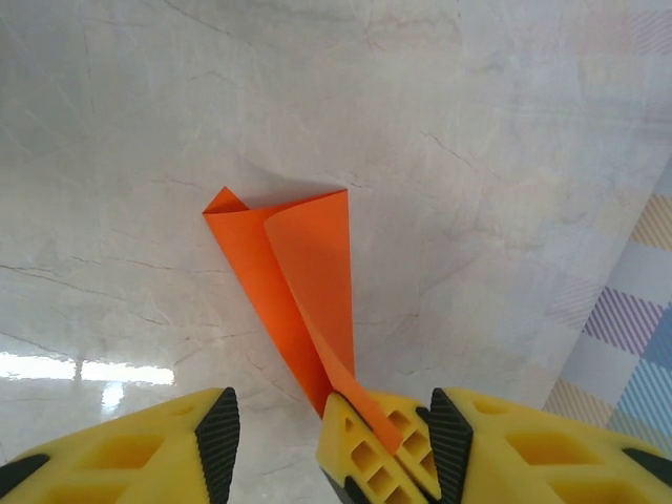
Q: Give me the range from the camera to the bench located at (96, 370). Use inches. A rough figure will do. Answer in a sentence.
A: It's about 6 inches away.
Q: How far apart are the bench located at (96, 370) and the surface at (19, 259) in real space, point to point in inches? A rough figure will do. Tell me briefly.
A: About 2 inches apart.
Q: In terms of distance from the camera, does the surface at (372, 268) exceed the surface at (19, 259)? (Y/N)
A: Y.
